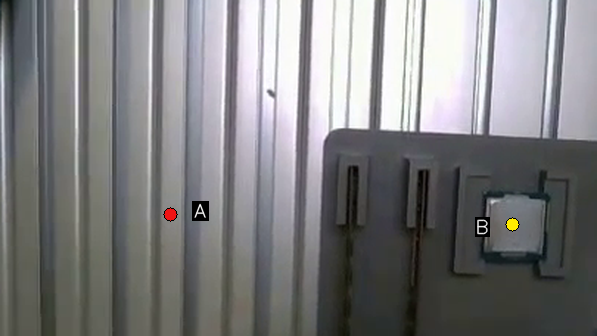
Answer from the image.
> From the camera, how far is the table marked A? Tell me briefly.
Roughly 32.4 cm.
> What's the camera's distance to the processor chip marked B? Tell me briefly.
Estimated at 31.2 cm.
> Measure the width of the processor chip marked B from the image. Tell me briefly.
It's about 3.3 cm across.
